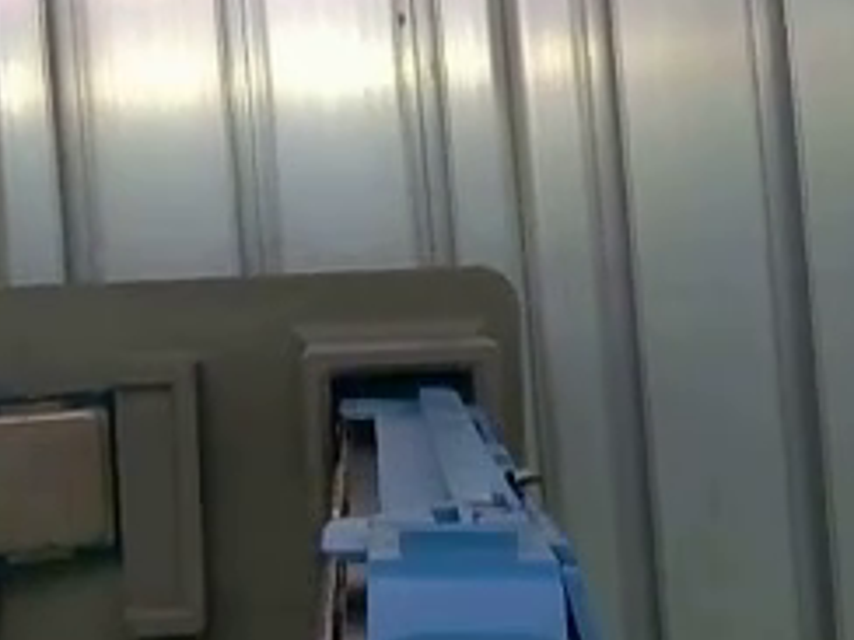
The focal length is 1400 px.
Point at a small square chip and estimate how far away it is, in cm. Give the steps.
Position in the image: (43, 480)
Edge pixels: (31, 404), (38, 561)
Apparent span = √((38 - 31)² + (561 - 404)²) = 157 px
Real span ≈ 3.4 cm
Depth = focal length × real span / apparent span = 1400 × 3.4 / 157 = 30.3 cm
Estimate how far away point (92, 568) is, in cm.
30.4
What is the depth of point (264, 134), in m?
0.319
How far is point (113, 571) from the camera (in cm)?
30.3
